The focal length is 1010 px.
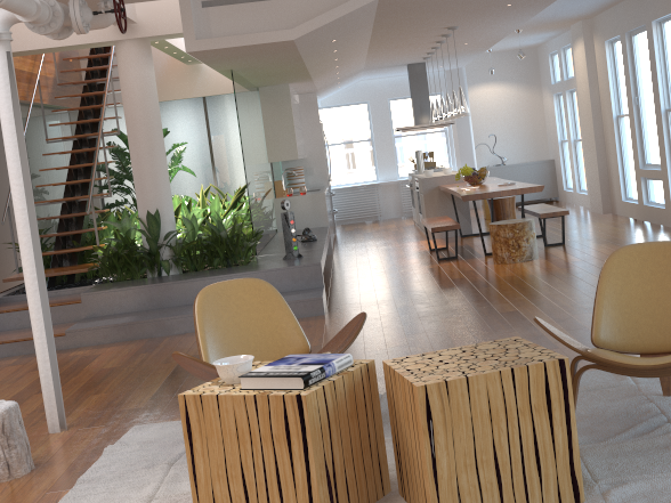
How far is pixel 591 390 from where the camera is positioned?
4.87m

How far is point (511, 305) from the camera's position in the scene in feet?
25.1

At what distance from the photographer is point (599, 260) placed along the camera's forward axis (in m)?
9.38

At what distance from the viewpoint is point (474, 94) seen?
17556 mm

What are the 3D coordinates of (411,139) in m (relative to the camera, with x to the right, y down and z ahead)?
(1.38, -2.03, 18.29)

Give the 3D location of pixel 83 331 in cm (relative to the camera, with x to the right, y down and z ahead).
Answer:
(-203, 64, 842)

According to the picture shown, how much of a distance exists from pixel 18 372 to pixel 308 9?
11.9ft

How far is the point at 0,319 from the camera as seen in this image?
29.6ft

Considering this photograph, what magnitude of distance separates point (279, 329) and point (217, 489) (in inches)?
59.0

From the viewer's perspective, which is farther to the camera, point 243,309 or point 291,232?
point 291,232

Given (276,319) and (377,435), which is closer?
(377,435)

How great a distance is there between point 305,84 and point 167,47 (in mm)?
2711

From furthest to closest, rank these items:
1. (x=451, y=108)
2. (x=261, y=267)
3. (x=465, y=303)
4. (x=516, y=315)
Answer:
1. (x=451, y=108)
2. (x=261, y=267)
3. (x=465, y=303)
4. (x=516, y=315)

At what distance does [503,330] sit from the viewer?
6.72 metres

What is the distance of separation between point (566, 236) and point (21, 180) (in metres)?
7.61

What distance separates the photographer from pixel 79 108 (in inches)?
463

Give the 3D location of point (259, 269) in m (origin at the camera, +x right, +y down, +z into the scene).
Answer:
(-0.66, 0.16, 9.01)

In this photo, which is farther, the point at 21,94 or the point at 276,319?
the point at 21,94

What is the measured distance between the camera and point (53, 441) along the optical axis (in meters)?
5.45

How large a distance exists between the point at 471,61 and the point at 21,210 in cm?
1188

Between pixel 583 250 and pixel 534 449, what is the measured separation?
676 cm

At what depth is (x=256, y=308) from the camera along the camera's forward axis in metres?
5.16

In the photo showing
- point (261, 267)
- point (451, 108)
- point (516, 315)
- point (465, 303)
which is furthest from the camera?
point (451, 108)
